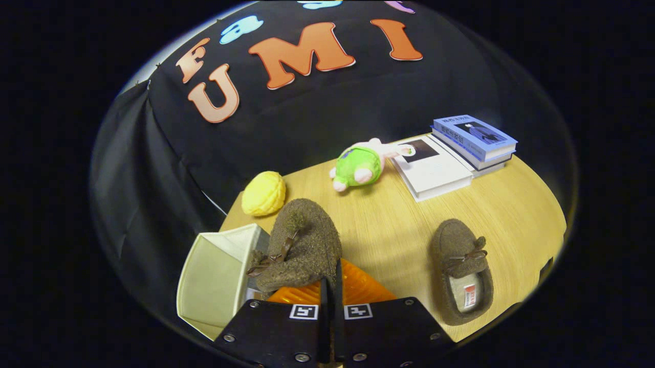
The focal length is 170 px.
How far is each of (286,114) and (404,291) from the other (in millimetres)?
737

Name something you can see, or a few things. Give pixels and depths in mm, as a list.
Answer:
- bench [398, 225]: 326 mm
- green plush [361, 164]: 373 mm
- yellow toy [263, 193]: 464 mm
- box [215, 276]: 241 mm

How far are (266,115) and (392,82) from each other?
54.1 cm

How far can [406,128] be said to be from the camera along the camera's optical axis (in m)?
0.627

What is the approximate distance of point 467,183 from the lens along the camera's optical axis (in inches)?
12.27

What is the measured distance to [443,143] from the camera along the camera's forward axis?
43.3 centimetres

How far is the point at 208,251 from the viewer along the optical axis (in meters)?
0.260

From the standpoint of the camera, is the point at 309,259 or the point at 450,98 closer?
the point at 309,259

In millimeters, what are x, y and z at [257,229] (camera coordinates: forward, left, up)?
(222, 109, -66)

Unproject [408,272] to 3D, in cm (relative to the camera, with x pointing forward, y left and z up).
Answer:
(23.9, -13.3, -16.4)

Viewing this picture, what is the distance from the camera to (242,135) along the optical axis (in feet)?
2.153

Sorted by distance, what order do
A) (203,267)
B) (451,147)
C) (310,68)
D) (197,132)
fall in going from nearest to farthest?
(203,267), (451,147), (310,68), (197,132)

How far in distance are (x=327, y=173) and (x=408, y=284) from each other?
0.456 meters

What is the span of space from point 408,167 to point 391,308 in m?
0.408

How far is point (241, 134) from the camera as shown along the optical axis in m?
0.652

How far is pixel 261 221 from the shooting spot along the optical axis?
1.684ft

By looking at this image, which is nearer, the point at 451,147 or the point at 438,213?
the point at 438,213

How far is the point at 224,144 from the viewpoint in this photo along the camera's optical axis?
2.225 feet
